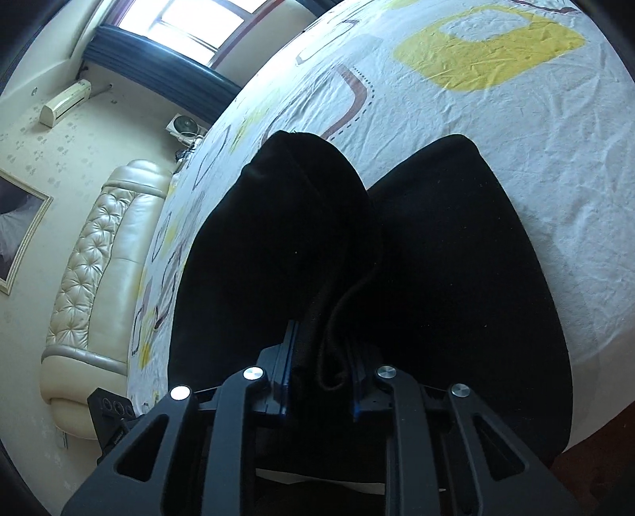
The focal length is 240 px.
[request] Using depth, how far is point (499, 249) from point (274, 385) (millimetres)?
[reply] 110 mm
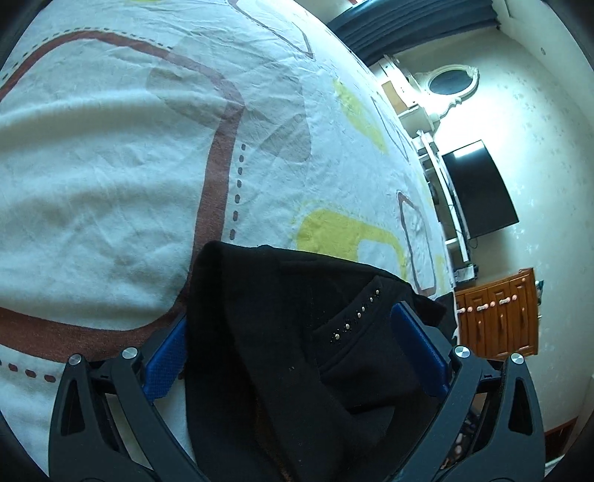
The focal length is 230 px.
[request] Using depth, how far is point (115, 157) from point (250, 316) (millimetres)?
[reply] 111 mm
